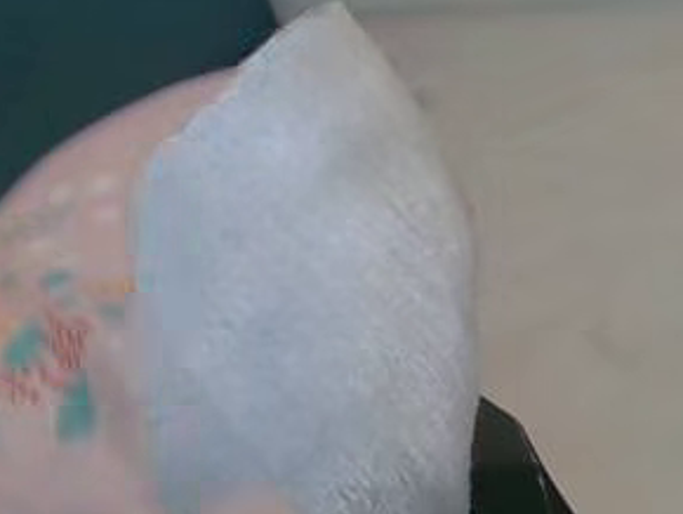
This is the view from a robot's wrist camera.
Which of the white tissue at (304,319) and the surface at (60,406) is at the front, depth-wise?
the white tissue at (304,319)
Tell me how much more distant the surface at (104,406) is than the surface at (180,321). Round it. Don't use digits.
thirty-two centimetres
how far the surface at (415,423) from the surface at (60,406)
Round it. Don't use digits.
thirty-seven centimetres
